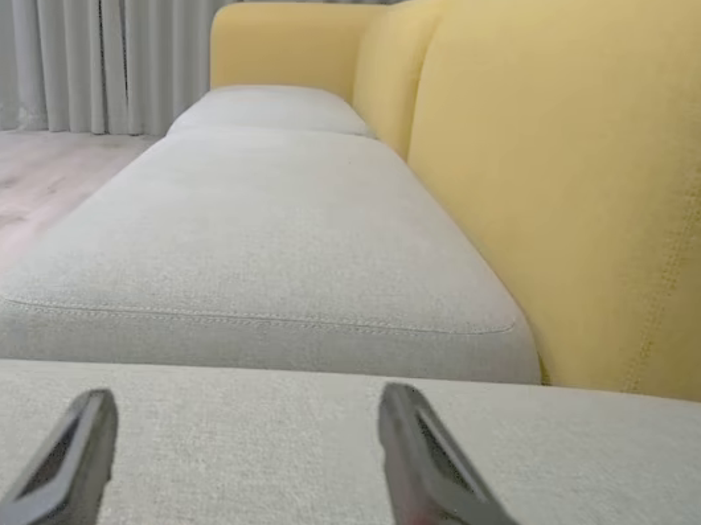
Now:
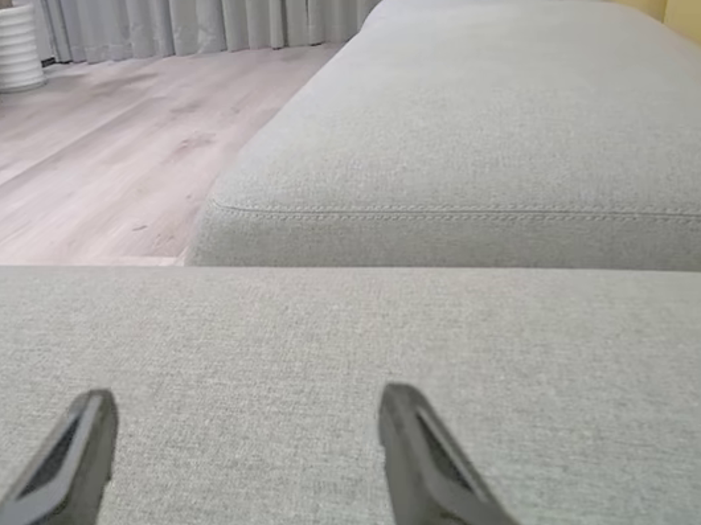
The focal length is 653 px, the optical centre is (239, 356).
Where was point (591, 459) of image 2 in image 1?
[211, 514]
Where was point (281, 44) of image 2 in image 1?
[101, 130]
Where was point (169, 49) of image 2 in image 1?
out of view
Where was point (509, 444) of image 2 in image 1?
[160, 505]
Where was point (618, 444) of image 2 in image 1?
[232, 503]
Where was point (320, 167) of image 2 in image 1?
[95, 270]
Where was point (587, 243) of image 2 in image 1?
[301, 346]
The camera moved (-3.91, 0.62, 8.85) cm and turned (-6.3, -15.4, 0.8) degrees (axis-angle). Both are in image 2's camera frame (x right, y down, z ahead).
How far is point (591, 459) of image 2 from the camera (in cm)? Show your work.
Same point in image 1: (211, 514)
Lens distortion: small
With the camera's turn undone = (211, 514) rotated by (6.3, 15.4, -0.8) degrees = (390, 441)
Disparity in x = 390 - 591 = -201 px
Pixels from centre = 390 - 239 = 151 px
Depth = (focal length · move right - pixels from centre · move ahead) / disparity = (653 · (-3.91) - 151 · 8.85) / (-201) = (-2553.23 - 1336.35) / (-201) = -3889.58 / (-201) = 19.4 cm
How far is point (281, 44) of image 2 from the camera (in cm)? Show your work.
Same point in image 1: (101, 130)
Lens distortion: small
With the camera's turn undone = (101, 130) rotated by (6.3, 15.4, -0.8) degrees = (273, 52)
Disparity in x = 273 - 281 = -8 px, too small to triangulate
Estimated depth ≈ 338.5 cm
